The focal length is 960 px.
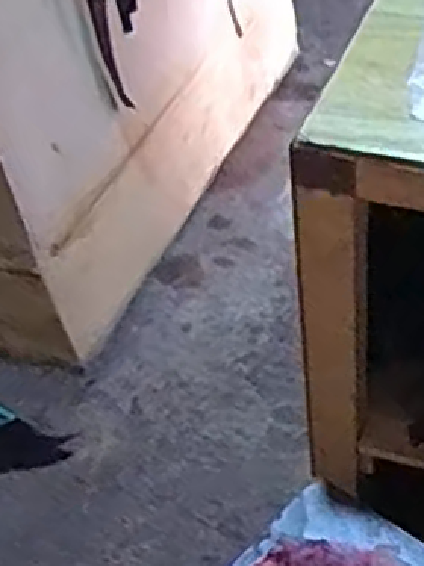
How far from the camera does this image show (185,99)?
90.85 inches

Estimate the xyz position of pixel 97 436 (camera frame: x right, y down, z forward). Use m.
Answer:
(-0.227, 0.306, 1.925)

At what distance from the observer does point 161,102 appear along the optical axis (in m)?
2.185

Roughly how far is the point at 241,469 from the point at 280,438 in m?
0.096

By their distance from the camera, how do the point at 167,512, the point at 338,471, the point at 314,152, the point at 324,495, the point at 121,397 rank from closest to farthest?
the point at 314,152
the point at 324,495
the point at 338,471
the point at 167,512
the point at 121,397

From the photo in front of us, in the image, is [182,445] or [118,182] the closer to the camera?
[182,445]

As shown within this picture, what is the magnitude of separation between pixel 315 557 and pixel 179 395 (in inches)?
52.06

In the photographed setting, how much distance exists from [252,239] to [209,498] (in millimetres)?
640

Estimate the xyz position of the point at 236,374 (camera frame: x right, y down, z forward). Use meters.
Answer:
(0.048, 0.179, 1.884)

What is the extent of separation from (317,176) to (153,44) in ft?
4.893

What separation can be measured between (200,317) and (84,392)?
12.24 inches

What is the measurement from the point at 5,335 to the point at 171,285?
0.389 meters

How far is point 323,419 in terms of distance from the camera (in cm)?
87.2

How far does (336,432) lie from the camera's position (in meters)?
0.883

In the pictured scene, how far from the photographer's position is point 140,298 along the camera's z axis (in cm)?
210.7

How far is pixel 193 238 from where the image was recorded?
233.7 centimetres

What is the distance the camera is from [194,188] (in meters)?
2.367

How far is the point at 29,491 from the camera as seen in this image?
1848 millimetres

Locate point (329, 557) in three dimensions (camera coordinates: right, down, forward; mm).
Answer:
(88, 207, 706)

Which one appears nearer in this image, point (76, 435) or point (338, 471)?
point (338, 471)

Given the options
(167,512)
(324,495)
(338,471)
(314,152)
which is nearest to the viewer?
(314,152)

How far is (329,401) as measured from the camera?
857mm

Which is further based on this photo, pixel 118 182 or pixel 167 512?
pixel 118 182
